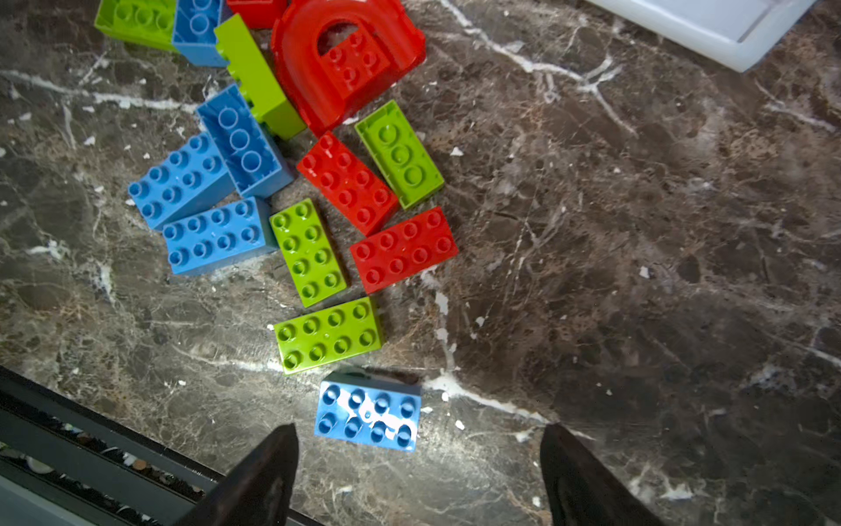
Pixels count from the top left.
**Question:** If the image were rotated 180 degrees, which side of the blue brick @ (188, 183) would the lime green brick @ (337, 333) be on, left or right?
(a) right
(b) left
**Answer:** b

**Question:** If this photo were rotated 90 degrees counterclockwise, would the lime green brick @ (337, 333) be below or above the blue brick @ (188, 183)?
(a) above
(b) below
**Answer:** a

